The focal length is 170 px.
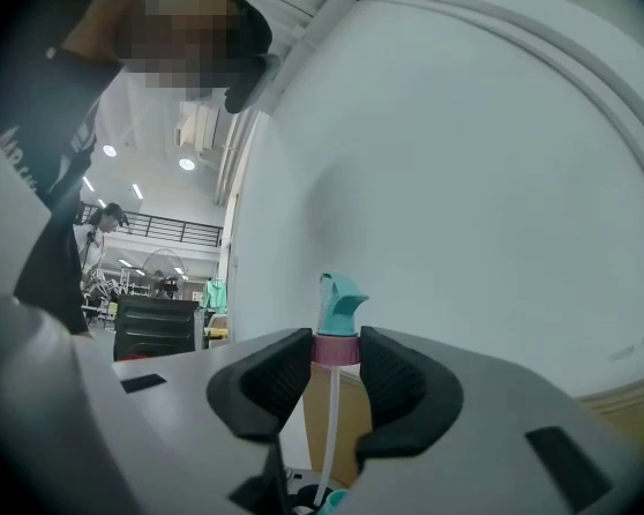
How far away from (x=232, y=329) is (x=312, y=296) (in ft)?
5.157

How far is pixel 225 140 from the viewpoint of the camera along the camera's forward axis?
425.9 centimetres

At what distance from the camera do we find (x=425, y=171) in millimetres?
188

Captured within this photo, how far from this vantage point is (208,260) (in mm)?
6096

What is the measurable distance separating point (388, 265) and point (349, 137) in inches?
11.74

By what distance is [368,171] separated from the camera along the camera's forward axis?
276 mm

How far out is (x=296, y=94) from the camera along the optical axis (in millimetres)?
793

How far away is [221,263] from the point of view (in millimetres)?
5218

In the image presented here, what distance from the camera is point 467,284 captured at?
0.473 ft

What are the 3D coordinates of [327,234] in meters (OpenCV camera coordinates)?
(0.011, -0.048, 0.367)

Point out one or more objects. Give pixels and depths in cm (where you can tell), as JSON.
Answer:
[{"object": "pink collar", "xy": [336, 349], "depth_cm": 10.1}, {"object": "thin dip tube", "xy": [331, 422]}]

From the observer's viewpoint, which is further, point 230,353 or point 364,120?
point 364,120

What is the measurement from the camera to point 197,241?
592.3 centimetres

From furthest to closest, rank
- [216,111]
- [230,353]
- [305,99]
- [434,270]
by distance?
[216,111] > [305,99] > [434,270] > [230,353]

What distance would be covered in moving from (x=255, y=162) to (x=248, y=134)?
3.314 meters

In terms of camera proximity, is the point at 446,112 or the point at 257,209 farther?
the point at 257,209

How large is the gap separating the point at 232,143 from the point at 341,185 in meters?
5.339

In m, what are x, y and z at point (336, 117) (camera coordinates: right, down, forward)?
(0.033, -0.380, 0.383)
